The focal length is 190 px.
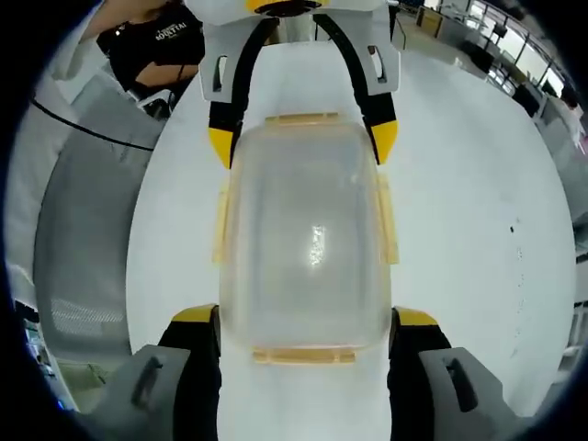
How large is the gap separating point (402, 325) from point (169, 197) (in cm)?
28.4

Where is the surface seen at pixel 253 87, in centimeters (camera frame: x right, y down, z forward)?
(-8.4, -23.5, 26.8)

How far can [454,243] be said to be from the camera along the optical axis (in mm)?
170

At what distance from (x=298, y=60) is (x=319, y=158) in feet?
0.966

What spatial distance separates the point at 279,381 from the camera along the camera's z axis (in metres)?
0.147

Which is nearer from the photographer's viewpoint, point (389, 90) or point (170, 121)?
point (389, 90)

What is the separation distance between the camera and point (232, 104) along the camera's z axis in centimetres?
10.4

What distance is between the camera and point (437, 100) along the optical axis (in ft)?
0.775

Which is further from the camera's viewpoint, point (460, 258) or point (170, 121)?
point (170, 121)

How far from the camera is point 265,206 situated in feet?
0.554

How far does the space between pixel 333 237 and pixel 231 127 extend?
0.384ft

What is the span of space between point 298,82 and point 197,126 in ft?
0.595

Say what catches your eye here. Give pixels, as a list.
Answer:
- side latches (221, 225)

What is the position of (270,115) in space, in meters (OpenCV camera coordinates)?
(-0.043, -0.151, 0.239)

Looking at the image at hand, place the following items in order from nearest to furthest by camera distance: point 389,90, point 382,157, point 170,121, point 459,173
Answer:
point 389,90, point 382,157, point 459,173, point 170,121

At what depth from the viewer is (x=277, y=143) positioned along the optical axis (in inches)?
6.91

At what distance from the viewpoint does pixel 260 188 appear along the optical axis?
171 millimetres

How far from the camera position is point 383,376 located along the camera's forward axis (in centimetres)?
13.9
